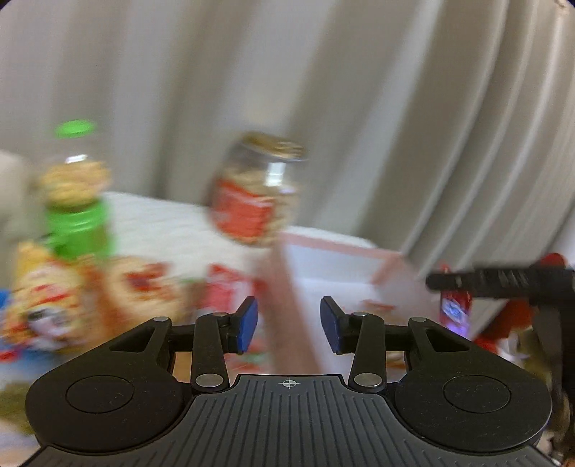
Question: When you look at this photo, can you tell me which of the two, pixel (252, 148) or pixel (59, 277), is positioned farther away from the camera that took it?
Answer: pixel (252, 148)

Question: Is pixel (298, 177) nearer the camera than pixel (337, 322), or is it the reverse?
Answer: pixel (337, 322)

Question: Compared to pixel (302, 407), how much farther from the lens is pixel (390, 52)? (in inches) Round it.
Answer: 12 inches

Question: Pixel (225, 221) is less than 7 inches from camera, true?
Answer: nope

